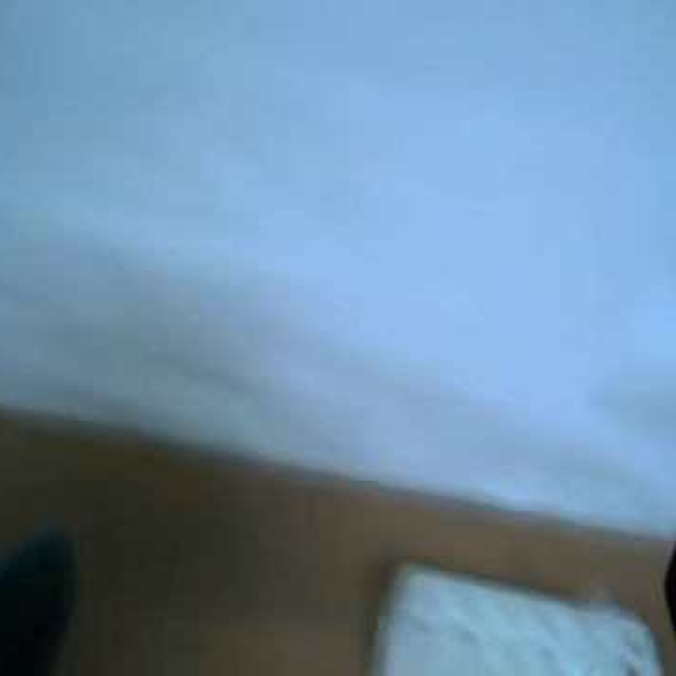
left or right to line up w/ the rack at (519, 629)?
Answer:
right
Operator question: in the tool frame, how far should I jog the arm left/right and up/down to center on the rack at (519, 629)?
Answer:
9.1 cm to the right / 29.0 cm down
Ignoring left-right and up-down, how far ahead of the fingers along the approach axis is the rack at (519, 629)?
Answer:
21.8 cm
